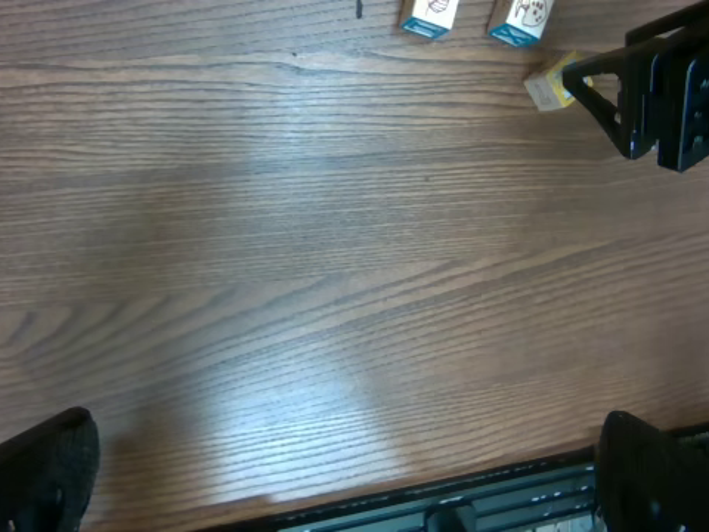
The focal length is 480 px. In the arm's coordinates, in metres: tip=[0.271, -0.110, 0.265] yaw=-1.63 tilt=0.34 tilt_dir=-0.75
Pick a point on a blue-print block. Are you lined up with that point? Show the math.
Blue-print block: at (505, 31)
Going straight down, the gripper lands at: (258, 240)
Gap right in the image ≈ 0.180 m
Gap up in the image ≈ 0.153 m
Image right, in the arm's axes = (cos(yaw), sin(yaw)) = (cos(-1.63), sin(-1.63)) = (-0.059, -0.998)
Image up, in the arm's axes = (-sin(yaw), cos(yaw)) = (0.998, -0.059)
Move = gap right * image right + gap up * image up = 0.180 * (-0.059, -0.998) + 0.153 * (0.998, -0.059) = (0.142, -0.189) m
New position = tip + move = (0.271, -0.110) + (0.142, -0.189) = (0.413, -0.299) m
Length of the move = sqrt(0.142^2 + (-0.189)^2) = 0.236 m
Lined up (within 0.02 m)? 0.236 >= 0.02, so no
